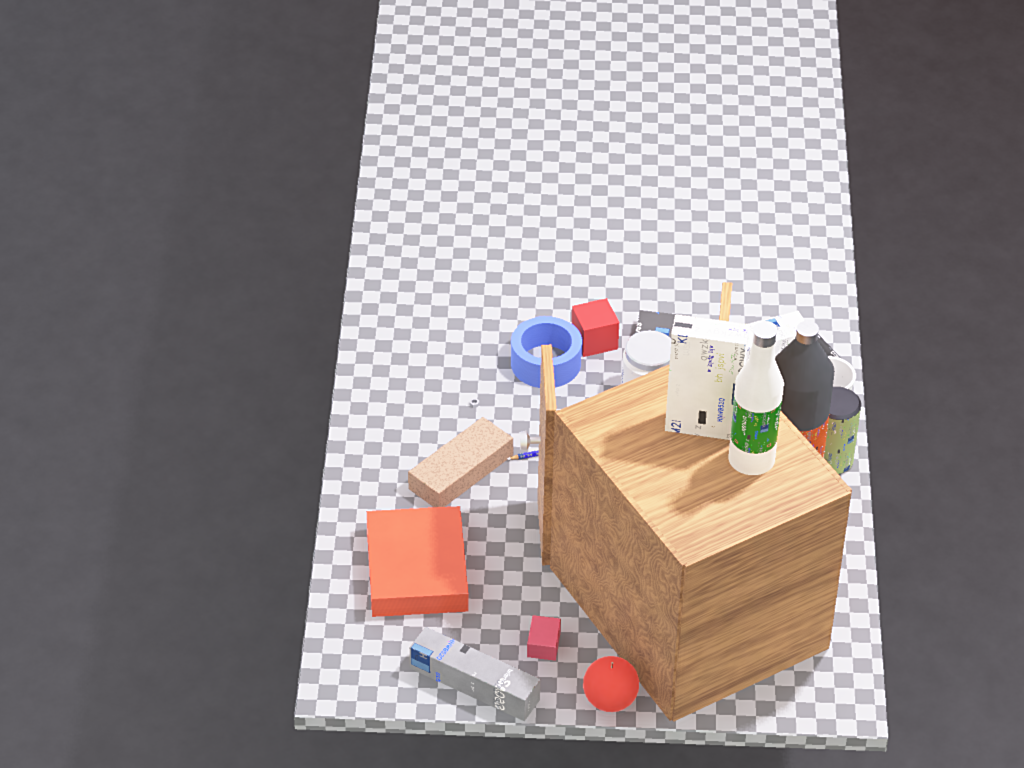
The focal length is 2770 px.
Can you tell if the surface at [866, 343] is closer to the camera than the box at pixel [460, 463]? Reply YES or NO.
=> NO.
Where along the depth axis is the bottle at pixel [757, 405], counting from the camera, in feet?
=> About 11.4 feet.
The surface at [676, 707] vs the surface at [864, 334]: is the first one nearer the camera? Reply YES or NO.
=> YES.
Camera-to-block at pixel [596, 326] range, in feet?
=> The depth is 13.5 feet.
How far from the camera would you say the surface at [748, 578] is, in feet?
=> Looks like 11.6 feet.
Give me the range from the camera to the surface at [560, 527]. Report lengths in feet.
=> Roughly 12.4 feet from the viewpoint.
